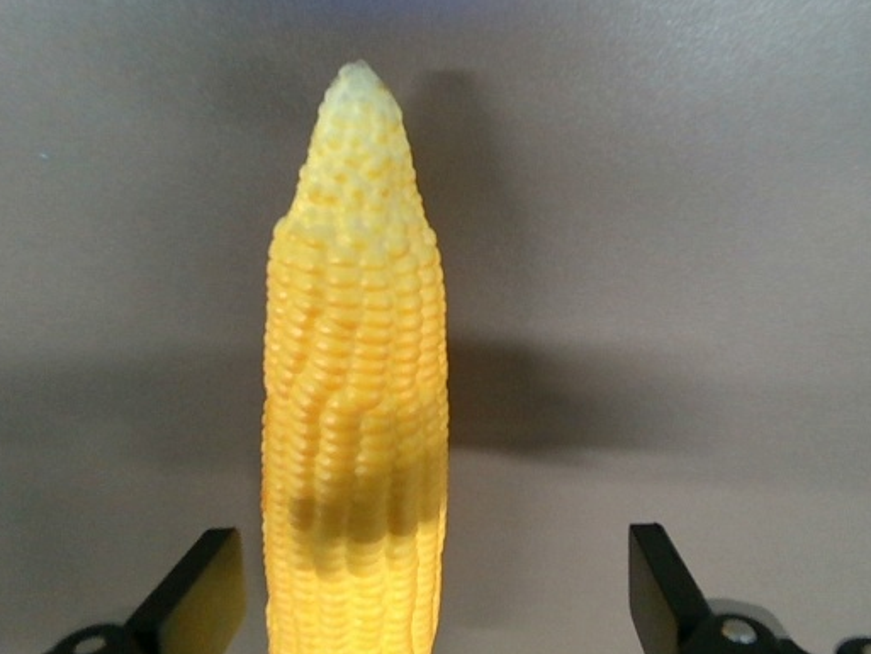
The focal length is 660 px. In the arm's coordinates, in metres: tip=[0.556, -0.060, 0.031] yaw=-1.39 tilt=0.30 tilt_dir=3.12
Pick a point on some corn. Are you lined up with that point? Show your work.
Corn: pixel (354, 423)
Where the gripper would land: (438, 534)
Offset right in the picture ≈ -0.015 m
Offset up in the picture ≈ 0.039 m
Picture right, in the arm's axes = (cos(yaw), sin(yaw)) = (cos(-1.39), sin(-1.39)) = (0.180, -0.984)
Picture up, in the arm's axes = (-sin(yaw), cos(yaw)) = (0.984, 0.180)
Move = offset right * picture right + offset up * picture up = -0.015 * (0.180, -0.984) + 0.039 * (0.984, 0.180) = (0.036, 0.022) m
New position = tip + move = (0.556, -0.060) + (0.036, 0.022) = (0.592, -0.038) m
Length of the move = sqrt(0.036^2 + 0.022^2) = 0.042 m
Lined up (within 0.02 m)? 0.042 >= 0.02, so no
